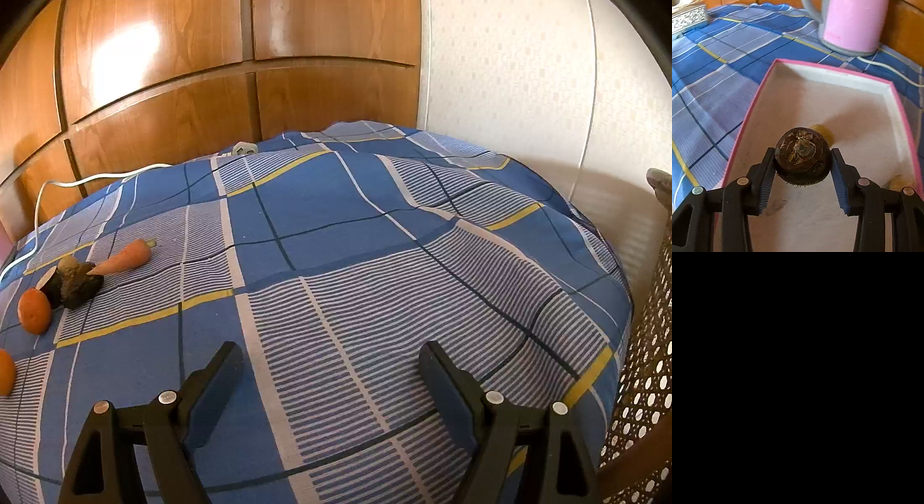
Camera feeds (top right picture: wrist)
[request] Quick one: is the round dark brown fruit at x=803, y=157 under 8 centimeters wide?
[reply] yes
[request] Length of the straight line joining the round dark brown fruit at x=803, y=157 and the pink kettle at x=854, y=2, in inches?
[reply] 11.3 inches
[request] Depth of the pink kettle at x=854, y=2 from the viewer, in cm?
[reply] 22.9 centimeters
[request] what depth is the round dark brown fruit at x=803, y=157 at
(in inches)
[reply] 3.8 inches
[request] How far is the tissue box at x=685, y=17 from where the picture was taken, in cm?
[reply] 33.4 centimeters
